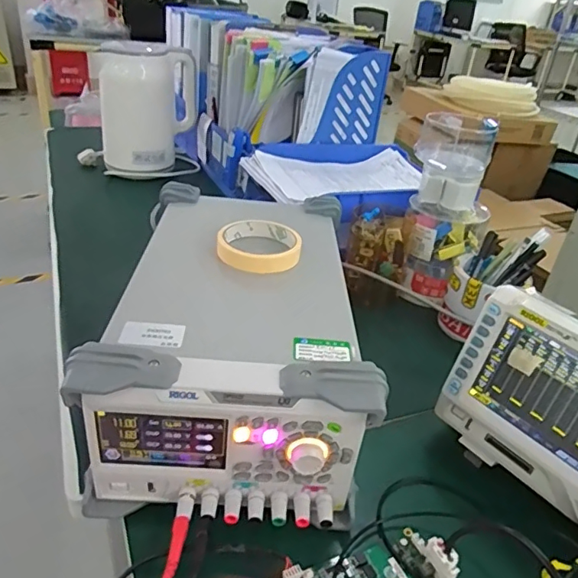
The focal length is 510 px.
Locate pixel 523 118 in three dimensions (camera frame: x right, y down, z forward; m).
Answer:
(1.146, -0.832, 2.492)

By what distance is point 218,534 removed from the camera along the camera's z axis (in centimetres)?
41.4

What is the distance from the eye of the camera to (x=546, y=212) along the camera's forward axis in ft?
7.495

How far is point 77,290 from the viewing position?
4.129 ft

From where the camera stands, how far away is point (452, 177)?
72.0cm

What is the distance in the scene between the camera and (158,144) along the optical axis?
4.121 feet

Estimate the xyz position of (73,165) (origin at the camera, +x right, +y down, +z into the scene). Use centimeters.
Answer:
(-54.5, -31.3, 129.1)

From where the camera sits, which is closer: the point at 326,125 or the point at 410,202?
the point at 410,202

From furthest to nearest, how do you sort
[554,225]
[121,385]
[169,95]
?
[554,225] → [169,95] → [121,385]

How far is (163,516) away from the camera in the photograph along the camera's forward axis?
1.457 ft

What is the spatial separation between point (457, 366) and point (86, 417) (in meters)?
0.338

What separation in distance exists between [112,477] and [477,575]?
30.6 centimetres

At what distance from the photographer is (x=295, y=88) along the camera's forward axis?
38.32 inches

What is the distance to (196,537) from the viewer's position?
39.1 centimetres

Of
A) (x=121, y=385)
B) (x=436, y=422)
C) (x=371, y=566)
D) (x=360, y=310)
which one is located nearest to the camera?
(x=121, y=385)

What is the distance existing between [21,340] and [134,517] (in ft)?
6.282

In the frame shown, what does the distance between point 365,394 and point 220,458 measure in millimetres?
133

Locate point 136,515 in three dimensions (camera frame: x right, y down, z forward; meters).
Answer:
(-0.131, 0.194, 0.436)

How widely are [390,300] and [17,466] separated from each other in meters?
1.723

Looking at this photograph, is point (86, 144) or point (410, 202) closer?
point (410, 202)

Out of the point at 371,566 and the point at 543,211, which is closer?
the point at 371,566

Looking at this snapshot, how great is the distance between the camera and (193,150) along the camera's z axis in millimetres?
1348

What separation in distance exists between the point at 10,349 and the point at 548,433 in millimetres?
2143
